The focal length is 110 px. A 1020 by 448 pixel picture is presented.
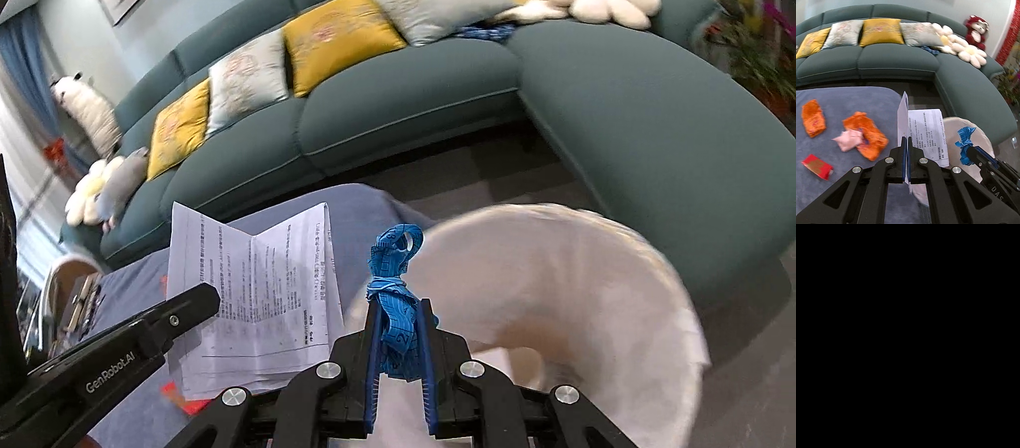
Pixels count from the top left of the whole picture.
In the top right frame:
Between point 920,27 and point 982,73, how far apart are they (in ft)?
3.06

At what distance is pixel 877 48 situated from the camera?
2.567ft

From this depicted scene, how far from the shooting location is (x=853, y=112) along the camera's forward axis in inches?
12.95

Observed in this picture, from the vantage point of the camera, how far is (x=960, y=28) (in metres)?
1.07

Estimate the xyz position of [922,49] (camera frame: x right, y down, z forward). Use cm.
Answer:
(14.4, -60.7, 90.5)

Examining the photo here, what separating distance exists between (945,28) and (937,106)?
1077mm

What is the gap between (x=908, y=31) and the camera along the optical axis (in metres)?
0.88

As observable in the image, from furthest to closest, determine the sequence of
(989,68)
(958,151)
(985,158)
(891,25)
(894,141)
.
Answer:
(989,68) → (891,25) → (958,151) → (894,141) → (985,158)

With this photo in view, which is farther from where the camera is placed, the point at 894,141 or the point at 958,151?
the point at 958,151

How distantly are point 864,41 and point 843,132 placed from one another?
95.4 centimetres

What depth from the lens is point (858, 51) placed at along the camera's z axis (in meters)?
0.75

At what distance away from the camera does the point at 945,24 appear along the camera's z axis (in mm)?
1018

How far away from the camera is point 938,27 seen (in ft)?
3.23

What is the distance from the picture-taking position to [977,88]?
691 millimetres

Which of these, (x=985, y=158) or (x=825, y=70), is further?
(x=825, y=70)

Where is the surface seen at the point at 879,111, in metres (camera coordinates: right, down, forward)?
(-0.097, -0.003, 0.355)

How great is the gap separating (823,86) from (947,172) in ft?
3.72
